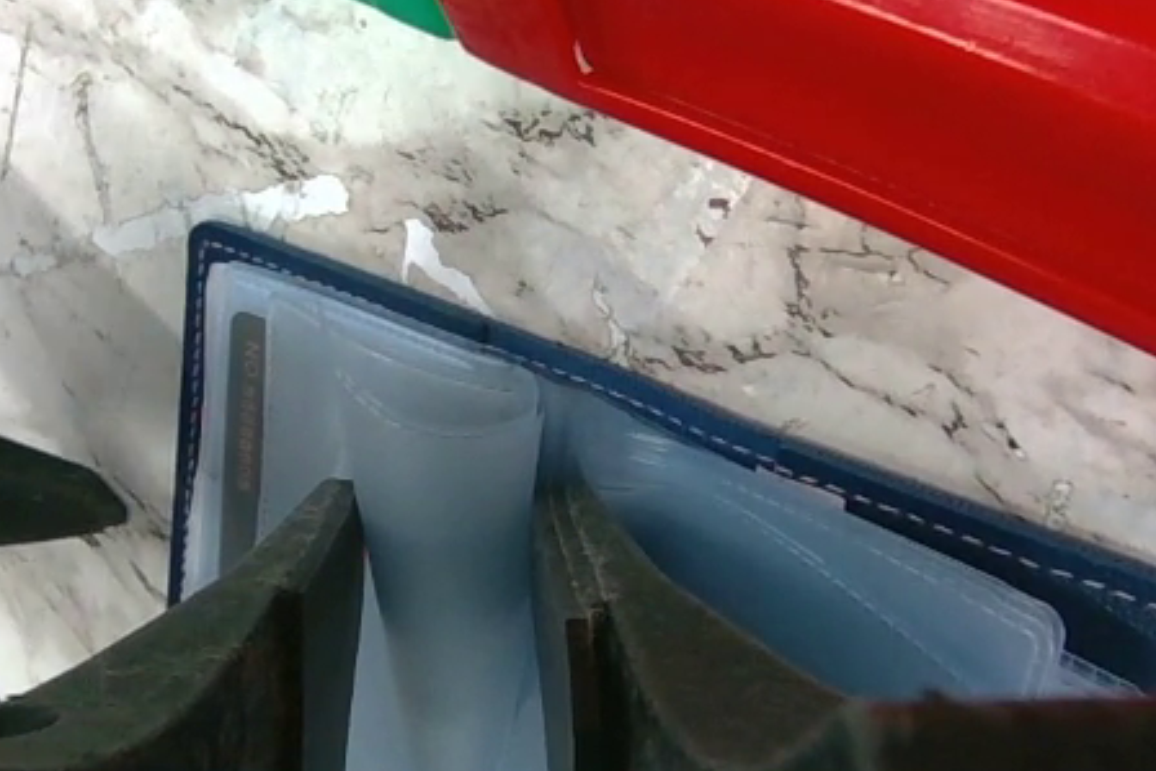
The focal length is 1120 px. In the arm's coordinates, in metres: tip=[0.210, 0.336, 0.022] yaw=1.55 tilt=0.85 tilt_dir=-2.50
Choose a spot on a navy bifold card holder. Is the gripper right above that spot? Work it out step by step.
Navy bifold card holder: pixel (909, 594)
Spot straight below the gripper: (479, 487)
Offset right in the image: about 0.057 m
Offset up in the image: about -0.002 m
Image right, in the arm's axes = (cos(yaw), sin(yaw)) = (cos(1.55), sin(1.55)) = (0.021, 1.000)
Image up, in the arm's axes = (-sin(yaw), cos(yaw)) = (-1.000, 0.021)
Move = offset right * image right + offset up * image up = 0.057 * (0.021, 1.000) + (-0.002) * (-1.000, 0.021) = (0.003, 0.057) m
New position = tip + move = (0.210, 0.336) + (0.003, 0.057) = (0.213, 0.393) m
Length of the move = sqrt(0.003^2 + 0.057^2) = 0.057 m
Lined up (within 0.02 m)? 0.057 >= 0.02, so no
